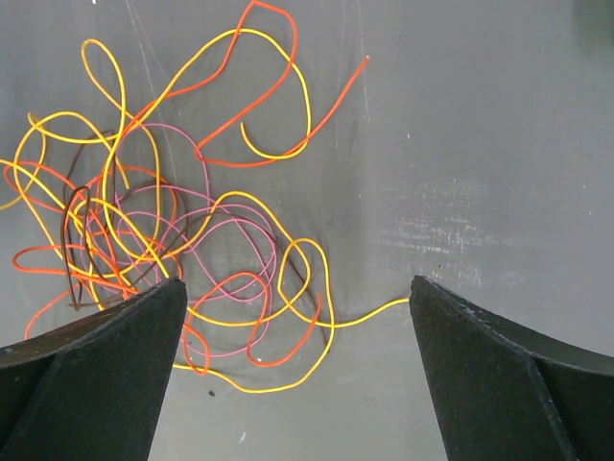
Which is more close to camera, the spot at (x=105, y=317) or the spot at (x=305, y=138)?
spot at (x=105, y=317)

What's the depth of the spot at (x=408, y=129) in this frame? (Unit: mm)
258

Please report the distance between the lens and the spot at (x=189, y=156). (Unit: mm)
278

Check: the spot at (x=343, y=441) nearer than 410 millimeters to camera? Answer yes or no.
yes

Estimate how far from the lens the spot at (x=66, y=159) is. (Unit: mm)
290

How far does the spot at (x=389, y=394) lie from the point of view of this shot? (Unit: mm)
279

